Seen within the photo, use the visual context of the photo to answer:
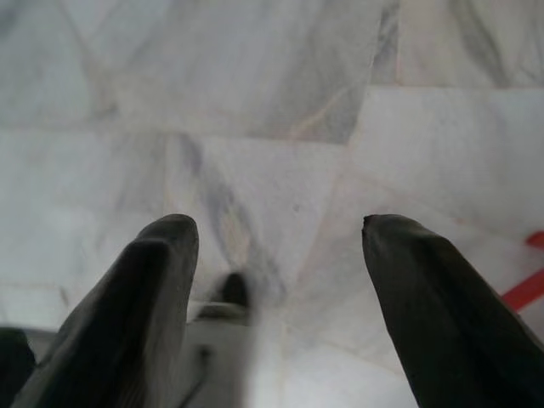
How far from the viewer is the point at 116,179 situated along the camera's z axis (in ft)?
2.247

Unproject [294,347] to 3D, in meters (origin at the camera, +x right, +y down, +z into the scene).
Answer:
(0.042, 0.273, 0.652)

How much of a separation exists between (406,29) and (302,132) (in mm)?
300

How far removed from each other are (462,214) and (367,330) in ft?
0.944

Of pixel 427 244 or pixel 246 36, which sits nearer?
pixel 427 244

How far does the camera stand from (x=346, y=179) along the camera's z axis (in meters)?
0.667

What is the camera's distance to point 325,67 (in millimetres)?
684

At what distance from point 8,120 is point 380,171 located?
0.819 m

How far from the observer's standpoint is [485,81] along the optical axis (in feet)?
2.227

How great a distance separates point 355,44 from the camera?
68.6 cm

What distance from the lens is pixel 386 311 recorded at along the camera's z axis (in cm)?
8.8

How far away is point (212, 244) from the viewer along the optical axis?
66.9cm

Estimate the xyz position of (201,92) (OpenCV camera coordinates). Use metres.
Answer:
(-0.141, -0.223, 0.687)

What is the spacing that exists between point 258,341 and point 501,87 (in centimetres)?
69.1

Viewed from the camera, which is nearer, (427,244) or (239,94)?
(427,244)

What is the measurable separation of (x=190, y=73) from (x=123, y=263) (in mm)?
693

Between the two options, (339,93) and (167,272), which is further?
(339,93)

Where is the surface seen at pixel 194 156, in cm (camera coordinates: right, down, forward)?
(-15.5, -9.2, 68.0)

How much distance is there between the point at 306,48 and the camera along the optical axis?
68.7cm

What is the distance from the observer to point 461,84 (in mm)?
678

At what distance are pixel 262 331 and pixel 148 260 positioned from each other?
0.630 m
